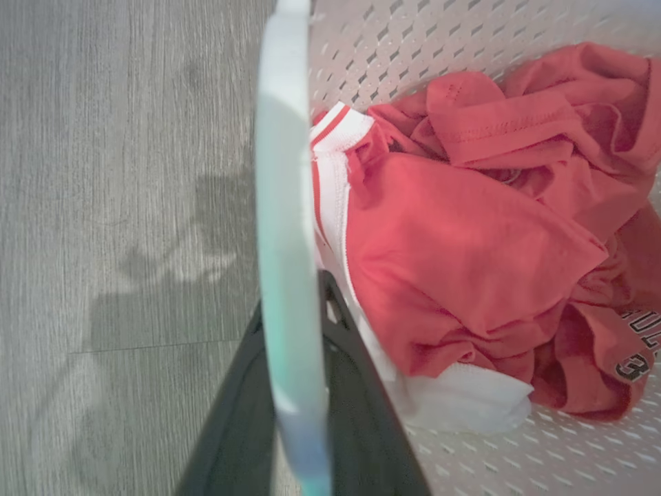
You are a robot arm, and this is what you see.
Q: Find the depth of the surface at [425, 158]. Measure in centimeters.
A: 19.1
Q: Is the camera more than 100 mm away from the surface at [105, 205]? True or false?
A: True
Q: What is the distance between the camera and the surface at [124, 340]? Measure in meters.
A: 0.204
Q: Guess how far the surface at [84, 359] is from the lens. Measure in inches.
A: 7.8
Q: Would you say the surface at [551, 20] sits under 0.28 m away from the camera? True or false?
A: True
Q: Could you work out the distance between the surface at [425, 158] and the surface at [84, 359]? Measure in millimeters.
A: 237
